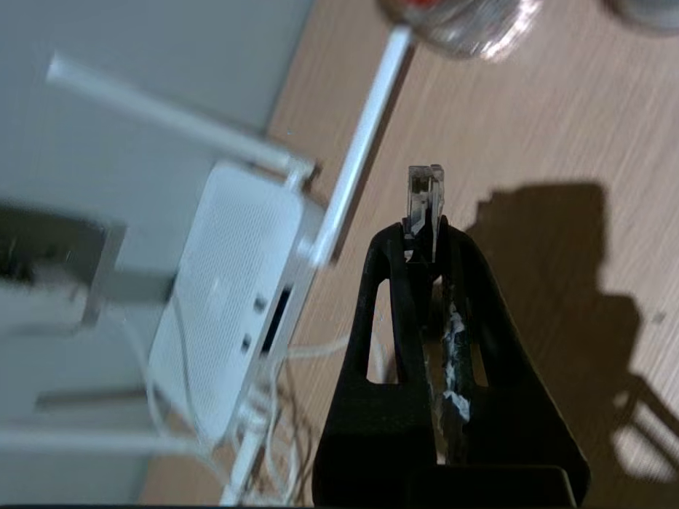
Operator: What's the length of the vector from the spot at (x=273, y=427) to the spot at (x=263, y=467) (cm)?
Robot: Approximately 3.7 cm.
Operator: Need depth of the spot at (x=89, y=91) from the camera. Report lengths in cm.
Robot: Looks like 32.2 cm.
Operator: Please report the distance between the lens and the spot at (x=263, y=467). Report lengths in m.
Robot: 0.382 m or so.
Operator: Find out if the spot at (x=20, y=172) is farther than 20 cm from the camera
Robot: yes
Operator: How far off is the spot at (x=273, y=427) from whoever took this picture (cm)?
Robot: The spot at (x=273, y=427) sits about 37.4 cm away.
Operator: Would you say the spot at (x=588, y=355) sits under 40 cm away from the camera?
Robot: yes
